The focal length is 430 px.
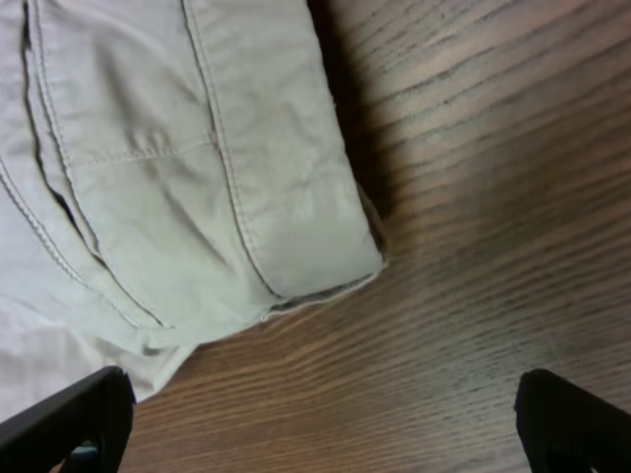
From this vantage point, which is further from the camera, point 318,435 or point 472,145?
point 318,435

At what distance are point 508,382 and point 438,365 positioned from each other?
2.8 centimetres

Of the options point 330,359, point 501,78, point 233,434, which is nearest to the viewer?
point 501,78

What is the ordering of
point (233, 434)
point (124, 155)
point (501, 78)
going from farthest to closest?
1. point (233, 434)
2. point (124, 155)
3. point (501, 78)

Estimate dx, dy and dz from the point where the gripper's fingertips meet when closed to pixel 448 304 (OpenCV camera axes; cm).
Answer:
(5.2, -0.7, 7.7)

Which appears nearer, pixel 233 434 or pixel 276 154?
pixel 276 154

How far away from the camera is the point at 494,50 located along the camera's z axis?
0.14 m

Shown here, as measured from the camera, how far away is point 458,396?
0.18 m

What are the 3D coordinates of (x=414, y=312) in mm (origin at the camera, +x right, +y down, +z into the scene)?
(42, 32, 178)

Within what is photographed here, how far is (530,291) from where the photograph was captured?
15.9 cm

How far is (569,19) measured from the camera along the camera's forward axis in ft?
0.44

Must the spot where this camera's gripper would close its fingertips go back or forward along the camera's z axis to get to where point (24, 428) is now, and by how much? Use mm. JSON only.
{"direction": "back", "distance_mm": 29}

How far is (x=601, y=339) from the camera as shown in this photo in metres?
0.15

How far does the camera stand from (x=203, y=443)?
9.61 inches

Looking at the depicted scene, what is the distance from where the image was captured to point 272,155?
6.17 inches

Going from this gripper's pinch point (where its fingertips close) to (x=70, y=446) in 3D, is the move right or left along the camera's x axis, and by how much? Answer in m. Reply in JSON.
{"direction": "left", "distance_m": 0.045}

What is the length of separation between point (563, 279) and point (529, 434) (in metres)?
0.08

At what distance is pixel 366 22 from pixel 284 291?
0.350 ft

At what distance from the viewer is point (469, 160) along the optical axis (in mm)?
156

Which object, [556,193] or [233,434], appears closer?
[556,193]

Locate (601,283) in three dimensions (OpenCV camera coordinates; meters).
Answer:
(0.102, 0.017, 0.149)

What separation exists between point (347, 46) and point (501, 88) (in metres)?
0.06

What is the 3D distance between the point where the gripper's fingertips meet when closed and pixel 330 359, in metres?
0.11

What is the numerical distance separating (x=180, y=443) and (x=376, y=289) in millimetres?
160

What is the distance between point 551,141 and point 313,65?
86 millimetres

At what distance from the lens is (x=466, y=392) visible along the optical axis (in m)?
0.18

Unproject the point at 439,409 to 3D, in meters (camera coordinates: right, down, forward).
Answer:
(0.054, 0.076, 0.185)
